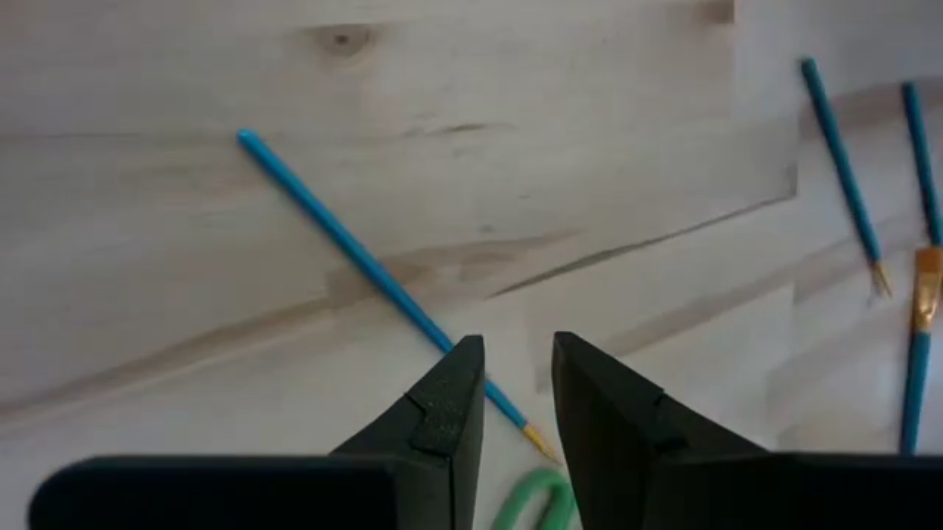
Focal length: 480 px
If the gripper is at the image centre, which way, right or left, must it move in the image to reach the thin blue brush near [811, 71]?
A: right
B: left
A
If someone crossed the thin teal stick near [908, 90] over to the gripper's opposite side, would it move right or left as seen by the camera?
A: right
B: left
B
